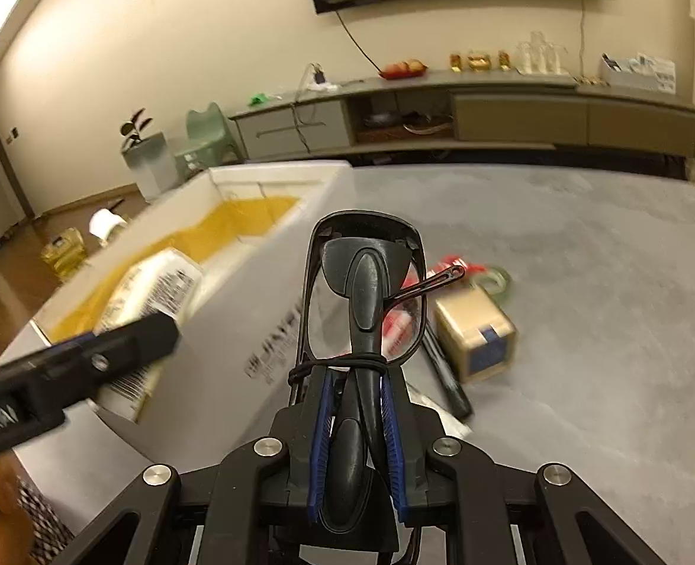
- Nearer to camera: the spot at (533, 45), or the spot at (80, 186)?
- The spot at (533, 45).
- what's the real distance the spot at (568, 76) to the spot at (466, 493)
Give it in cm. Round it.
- Approx. 169cm.
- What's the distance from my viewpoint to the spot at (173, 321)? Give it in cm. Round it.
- Approx. 14cm.
